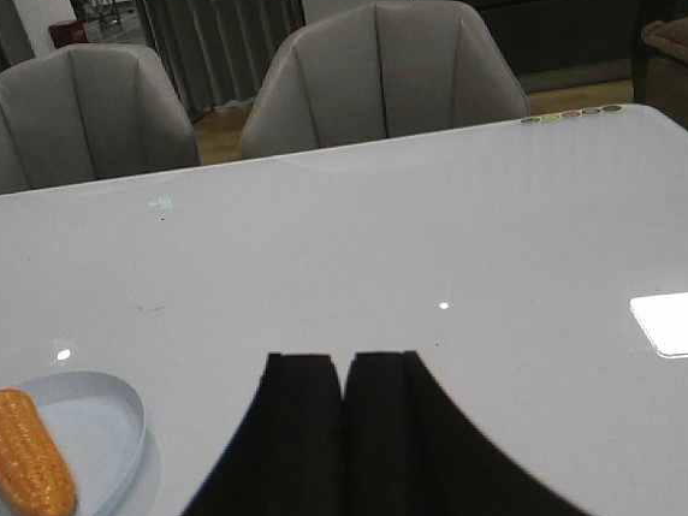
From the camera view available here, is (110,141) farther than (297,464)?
Yes

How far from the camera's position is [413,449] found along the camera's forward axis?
88 millimetres

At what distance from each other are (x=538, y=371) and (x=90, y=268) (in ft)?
1.648

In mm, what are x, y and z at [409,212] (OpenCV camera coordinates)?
(75, -52, 678)

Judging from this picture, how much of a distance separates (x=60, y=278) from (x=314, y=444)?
2.179ft

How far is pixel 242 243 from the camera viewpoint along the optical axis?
675 millimetres

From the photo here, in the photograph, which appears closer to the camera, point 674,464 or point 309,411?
point 309,411

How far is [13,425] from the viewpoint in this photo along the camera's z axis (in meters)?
0.404

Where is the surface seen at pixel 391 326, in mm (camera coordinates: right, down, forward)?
(40, 58, 501)

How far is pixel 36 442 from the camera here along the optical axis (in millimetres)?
393

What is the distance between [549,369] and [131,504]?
29.6cm

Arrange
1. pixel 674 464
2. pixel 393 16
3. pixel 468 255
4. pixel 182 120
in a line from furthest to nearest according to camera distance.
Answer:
1. pixel 182 120
2. pixel 393 16
3. pixel 468 255
4. pixel 674 464

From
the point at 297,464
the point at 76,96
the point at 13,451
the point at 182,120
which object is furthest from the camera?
the point at 76,96

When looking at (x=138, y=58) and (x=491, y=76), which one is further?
(x=138, y=58)

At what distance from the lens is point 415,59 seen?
0.996 meters

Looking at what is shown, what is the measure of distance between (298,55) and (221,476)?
39.96 inches

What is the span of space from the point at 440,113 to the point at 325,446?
3.170ft

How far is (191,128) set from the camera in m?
1.103

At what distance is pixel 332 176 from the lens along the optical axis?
807 mm

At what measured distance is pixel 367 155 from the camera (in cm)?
85.2

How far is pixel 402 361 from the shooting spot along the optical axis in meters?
0.109

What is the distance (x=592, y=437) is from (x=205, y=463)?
25.0cm

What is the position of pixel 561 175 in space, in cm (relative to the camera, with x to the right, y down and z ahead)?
(25.4, -9.7, 69.8)
